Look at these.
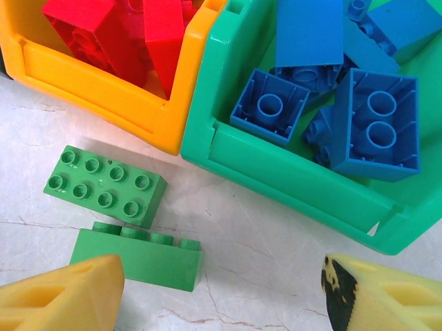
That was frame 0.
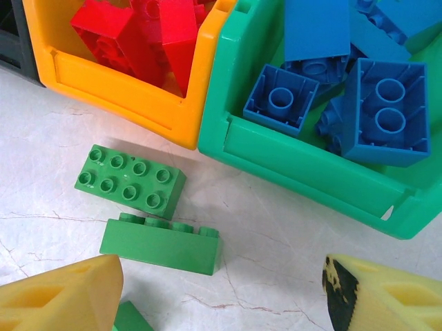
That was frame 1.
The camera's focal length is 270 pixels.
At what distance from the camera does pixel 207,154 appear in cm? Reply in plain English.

The range from the camera to pixel 207,154 is 15.5 centimetres.

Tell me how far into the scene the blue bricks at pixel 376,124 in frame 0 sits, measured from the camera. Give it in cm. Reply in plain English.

From where the picture was taken, the blue bricks at pixel 376,124 in frame 0 is about 12.2 centimetres away.

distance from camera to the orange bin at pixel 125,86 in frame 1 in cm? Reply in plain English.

Along the camera's viewing axis, the orange bin at pixel 125,86 in frame 1 is 16.1 centimetres out.

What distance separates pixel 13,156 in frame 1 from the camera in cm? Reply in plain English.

The range from the camera to pixel 13,156 in frame 1 is 20.7 centimetres.

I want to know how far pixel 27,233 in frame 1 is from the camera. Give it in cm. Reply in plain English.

Pixel 27,233 in frame 1 is at a depth of 18.8 centimetres.

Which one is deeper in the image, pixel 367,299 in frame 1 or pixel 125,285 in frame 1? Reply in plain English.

Of pixel 125,285 in frame 1 and pixel 367,299 in frame 1, the more distant from the viewpoint is pixel 125,285 in frame 1.

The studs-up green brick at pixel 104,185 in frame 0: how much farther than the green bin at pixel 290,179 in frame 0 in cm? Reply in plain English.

With the green bin at pixel 290,179 in frame 0 set to zero depth, the studs-up green brick at pixel 104,185 in frame 0 sits at 2.4 centimetres.

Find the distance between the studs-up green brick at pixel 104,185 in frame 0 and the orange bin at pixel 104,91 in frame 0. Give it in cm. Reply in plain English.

The Euclidean distance from the studs-up green brick at pixel 104,185 in frame 0 to the orange bin at pixel 104,91 in frame 0 measures 5.3 centimetres.

